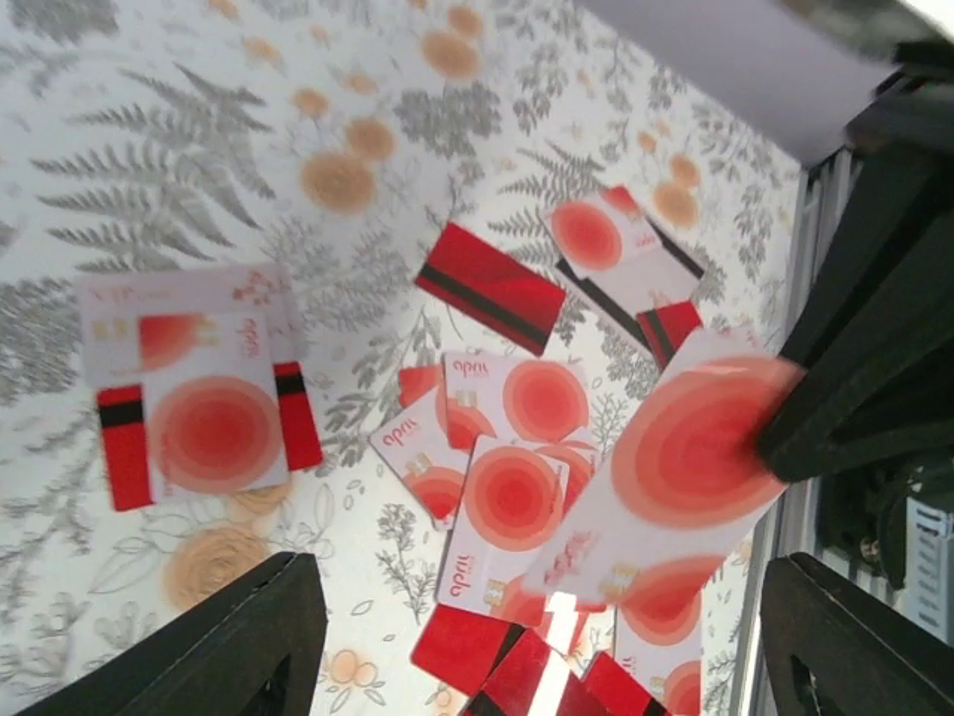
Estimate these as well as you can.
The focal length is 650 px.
Shifting the solid red card at (611, 685) which way, right or left in the camera view, would widen the horizontal gap between it and the red-dot card at (212, 410)? right
To retreat from the red-dot card at (212, 410), should a gripper at the image's centre head left or right in the picture? right
